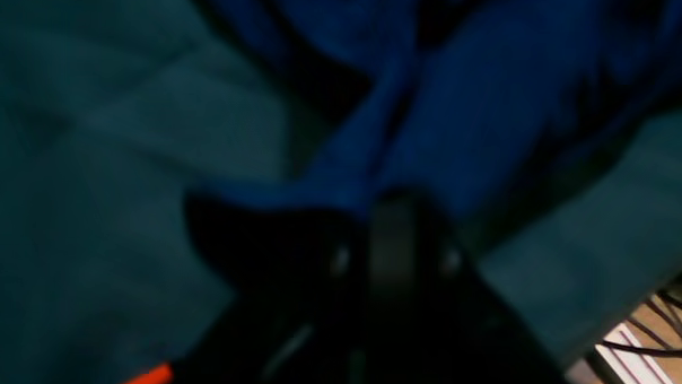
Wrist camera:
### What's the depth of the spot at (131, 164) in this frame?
Roughly 24cm.

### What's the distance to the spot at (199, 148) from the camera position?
Roughly 24cm.

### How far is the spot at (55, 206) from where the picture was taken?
Roughly 24cm.

